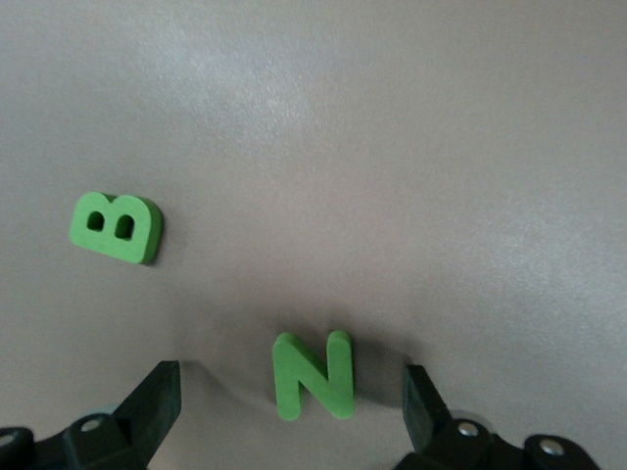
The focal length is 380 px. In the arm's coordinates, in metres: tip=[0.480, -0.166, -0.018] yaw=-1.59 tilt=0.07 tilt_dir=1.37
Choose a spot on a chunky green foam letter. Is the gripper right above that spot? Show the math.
Chunky green foam letter: pixel (299, 371)
Going straight down, the gripper lands at: (292, 382)
Gap right in the image ~ 0.006 m
Gap up in the image ~ 0.014 m
Image right, in the arm's axes = (cos(yaw), sin(yaw)) = (cos(-1.59), sin(-1.59)) = (-0.019, -1.000)
Image up, in the arm's axes = (-sin(yaw), cos(yaw)) = (1.000, -0.019)
Move = gap right * image right + gap up * image up = 0.006 * (-0.019, -1.000) + 0.014 * (1.000, -0.019) = (0.014, -0.006) m
Goal = tip + move = (0.480, -0.166) + (0.014, -0.006) = (0.494, -0.172) m
Length of the move = sqrt(0.014**2 + (-0.006)**2) = 0.015 m
Lined up (within 0.02 m)? 0.015 < 0.02, so yes
